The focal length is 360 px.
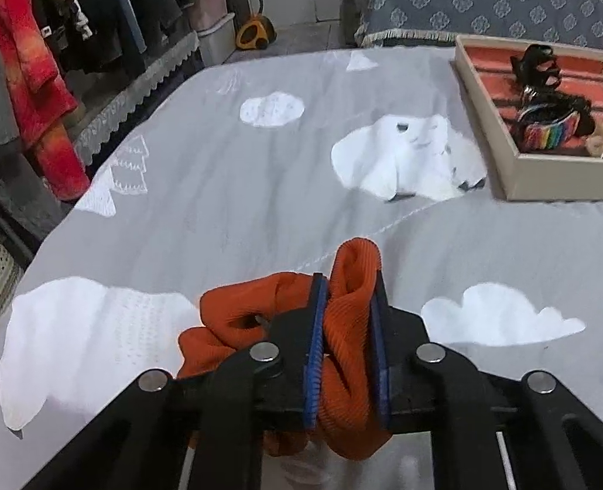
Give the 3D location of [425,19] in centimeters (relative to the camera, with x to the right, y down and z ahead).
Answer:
(47.7, -88.8, 117.1)

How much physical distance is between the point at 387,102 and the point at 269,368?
0.276 meters

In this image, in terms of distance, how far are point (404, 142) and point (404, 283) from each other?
122 millimetres

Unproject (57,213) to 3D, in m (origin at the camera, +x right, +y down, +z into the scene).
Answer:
(-0.816, -0.069, 1.000)

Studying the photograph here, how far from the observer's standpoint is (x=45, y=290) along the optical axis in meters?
0.201

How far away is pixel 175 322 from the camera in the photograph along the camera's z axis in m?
0.179

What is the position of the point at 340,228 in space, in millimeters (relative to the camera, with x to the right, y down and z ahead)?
(22, -9, 207)

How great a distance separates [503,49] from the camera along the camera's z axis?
31.6 centimetres

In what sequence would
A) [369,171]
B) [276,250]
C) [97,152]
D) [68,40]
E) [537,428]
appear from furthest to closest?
[97,152]
[68,40]
[369,171]
[276,250]
[537,428]

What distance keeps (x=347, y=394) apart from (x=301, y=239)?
0.423 ft

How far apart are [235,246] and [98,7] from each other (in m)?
1.408

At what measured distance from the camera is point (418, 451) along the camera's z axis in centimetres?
12.1

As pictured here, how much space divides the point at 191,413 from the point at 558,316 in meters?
0.166

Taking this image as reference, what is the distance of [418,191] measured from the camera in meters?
0.216

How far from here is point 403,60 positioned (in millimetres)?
353

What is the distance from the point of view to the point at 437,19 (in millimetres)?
1162

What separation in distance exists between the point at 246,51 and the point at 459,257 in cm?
304.2

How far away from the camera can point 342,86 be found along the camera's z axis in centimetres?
32.4

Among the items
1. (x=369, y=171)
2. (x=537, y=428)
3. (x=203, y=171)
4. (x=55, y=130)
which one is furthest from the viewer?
(x=55, y=130)

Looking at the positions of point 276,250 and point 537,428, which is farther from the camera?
point 276,250

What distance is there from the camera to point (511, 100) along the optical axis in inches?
10.87

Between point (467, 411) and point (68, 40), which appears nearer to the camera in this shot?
point (467, 411)

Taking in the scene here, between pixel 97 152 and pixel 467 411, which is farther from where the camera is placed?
pixel 97 152
